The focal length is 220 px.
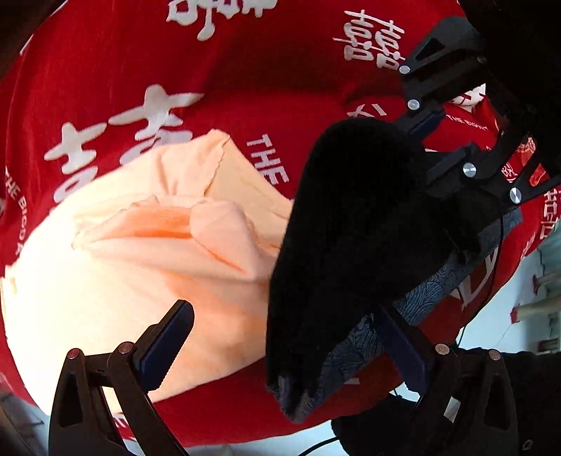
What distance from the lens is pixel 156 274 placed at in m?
0.194

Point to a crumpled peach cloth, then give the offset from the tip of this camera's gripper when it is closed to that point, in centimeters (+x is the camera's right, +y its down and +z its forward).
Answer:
(123, 281), offset (-17.9, 1.4, 6.2)

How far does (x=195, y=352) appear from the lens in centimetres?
17.6

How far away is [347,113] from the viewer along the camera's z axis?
0.376m

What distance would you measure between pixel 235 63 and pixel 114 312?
1.388 feet

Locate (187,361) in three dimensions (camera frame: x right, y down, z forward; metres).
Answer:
(-0.094, 0.123, 0.174)

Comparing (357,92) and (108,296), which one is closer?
(108,296)

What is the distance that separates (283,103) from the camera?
0.367 metres

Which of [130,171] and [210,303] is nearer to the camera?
[210,303]

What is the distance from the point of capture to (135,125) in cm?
29.6

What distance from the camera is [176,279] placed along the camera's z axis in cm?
19.3

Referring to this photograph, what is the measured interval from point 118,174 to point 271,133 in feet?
0.833

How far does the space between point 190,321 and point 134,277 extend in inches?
5.48

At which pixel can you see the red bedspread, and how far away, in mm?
(281, 70), 325 mm

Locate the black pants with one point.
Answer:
(351,228)

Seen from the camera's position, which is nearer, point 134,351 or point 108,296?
point 134,351

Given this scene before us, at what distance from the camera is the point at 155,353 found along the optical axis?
67 millimetres

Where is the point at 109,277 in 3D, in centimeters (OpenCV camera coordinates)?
(-20.4, 4.7, 19.3)

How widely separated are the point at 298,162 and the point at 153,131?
0.277 metres

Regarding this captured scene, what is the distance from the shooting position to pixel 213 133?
29.2 centimetres
